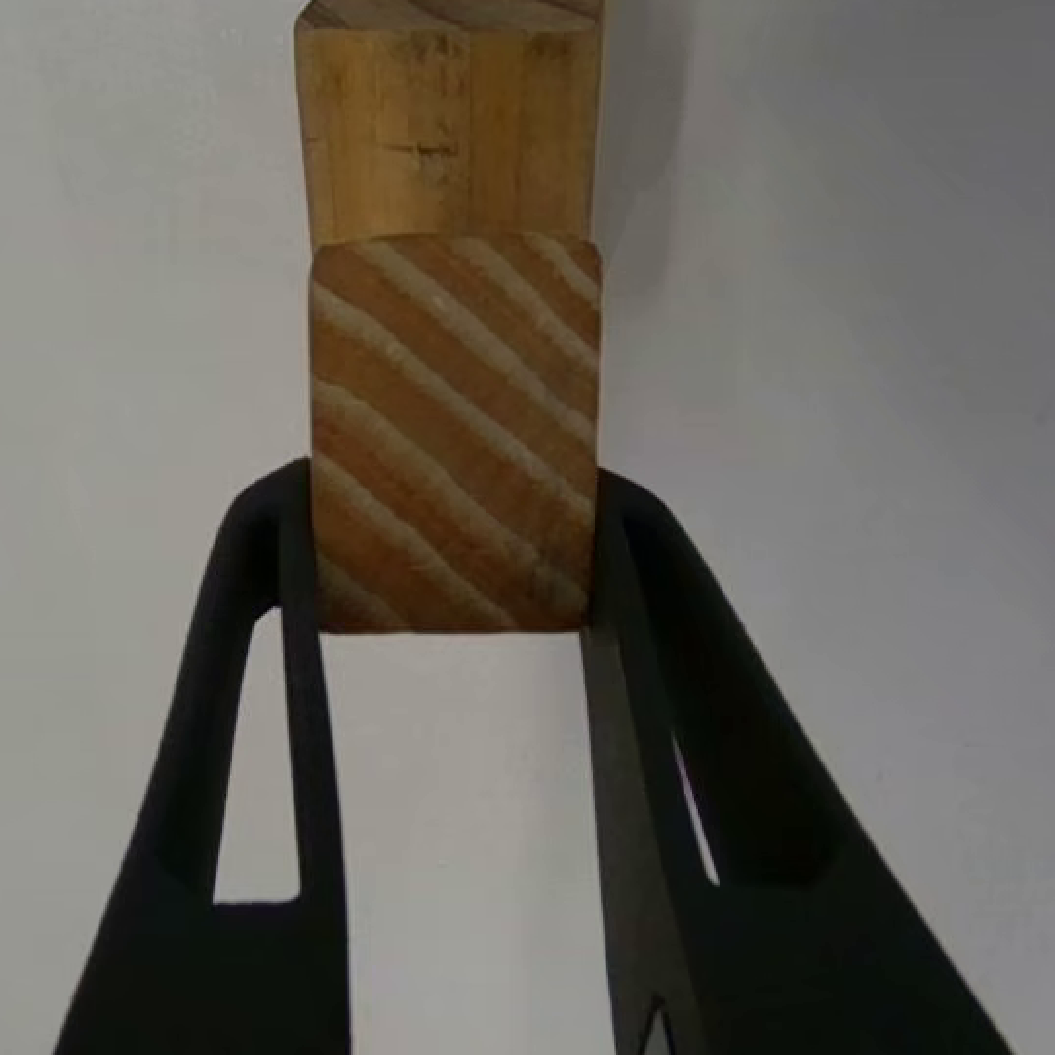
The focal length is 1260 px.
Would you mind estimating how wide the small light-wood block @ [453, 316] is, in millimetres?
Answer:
That'd be about 24 millimetres.
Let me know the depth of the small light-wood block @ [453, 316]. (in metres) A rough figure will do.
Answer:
The camera is 0.11 metres from the small light-wood block @ [453, 316].
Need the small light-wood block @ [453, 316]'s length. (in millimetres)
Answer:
I'd guess 34 millimetres.
